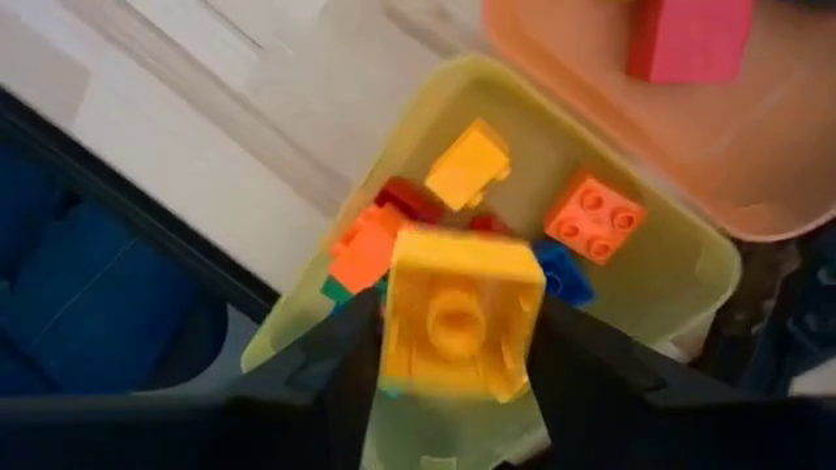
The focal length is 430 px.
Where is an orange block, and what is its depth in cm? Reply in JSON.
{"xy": [593, 217], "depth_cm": 19.0}
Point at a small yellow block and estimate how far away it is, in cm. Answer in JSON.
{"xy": [465, 274], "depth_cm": 8.5}
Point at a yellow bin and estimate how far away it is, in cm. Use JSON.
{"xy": [662, 285], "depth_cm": 18.1}
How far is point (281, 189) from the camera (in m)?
0.24
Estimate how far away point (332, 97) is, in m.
0.21
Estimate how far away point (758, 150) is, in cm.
18.1
